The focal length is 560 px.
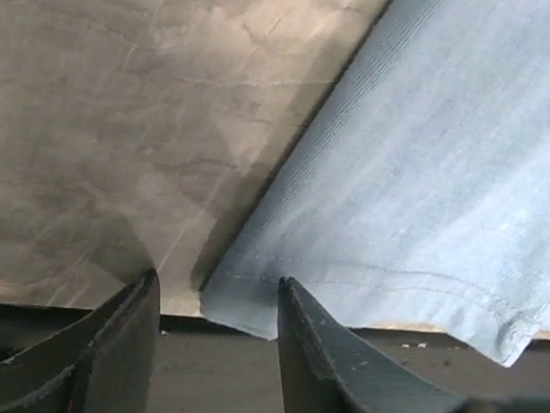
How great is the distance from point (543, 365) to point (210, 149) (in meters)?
0.269

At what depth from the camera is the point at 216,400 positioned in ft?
0.642

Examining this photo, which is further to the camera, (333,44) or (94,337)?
(333,44)

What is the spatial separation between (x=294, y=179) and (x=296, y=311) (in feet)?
0.127

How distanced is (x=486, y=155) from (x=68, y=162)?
0.119 m

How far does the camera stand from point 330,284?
0.572 ft

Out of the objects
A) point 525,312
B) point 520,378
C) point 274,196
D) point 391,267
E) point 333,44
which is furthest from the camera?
point 520,378

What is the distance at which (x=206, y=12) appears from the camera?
4.08 inches

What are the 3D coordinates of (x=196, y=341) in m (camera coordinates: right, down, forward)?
(-0.024, 0.042, 0.169)

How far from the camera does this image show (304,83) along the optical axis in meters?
0.124

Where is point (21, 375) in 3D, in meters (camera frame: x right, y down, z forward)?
(-0.036, 0.024, 0.077)

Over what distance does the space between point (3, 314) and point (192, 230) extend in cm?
5.2

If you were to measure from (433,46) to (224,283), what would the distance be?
3.15 inches

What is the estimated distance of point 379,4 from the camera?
0.118m

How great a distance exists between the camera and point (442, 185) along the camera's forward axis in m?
0.169

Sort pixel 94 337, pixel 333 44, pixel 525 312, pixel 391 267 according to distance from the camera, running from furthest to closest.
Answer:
pixel 525 312 > pixel 391 267 > pixel 333 44 > pixel 94 337

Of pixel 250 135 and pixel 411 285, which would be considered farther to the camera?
pixel 411 285

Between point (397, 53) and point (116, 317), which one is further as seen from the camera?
point (397, 53)

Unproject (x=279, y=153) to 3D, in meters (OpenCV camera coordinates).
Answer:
(0.001, -0.013, 0.135)

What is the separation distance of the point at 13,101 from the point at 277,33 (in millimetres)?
53

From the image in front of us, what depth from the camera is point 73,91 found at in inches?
4.08

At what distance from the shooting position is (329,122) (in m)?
0.134

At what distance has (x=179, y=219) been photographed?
13.7 cm
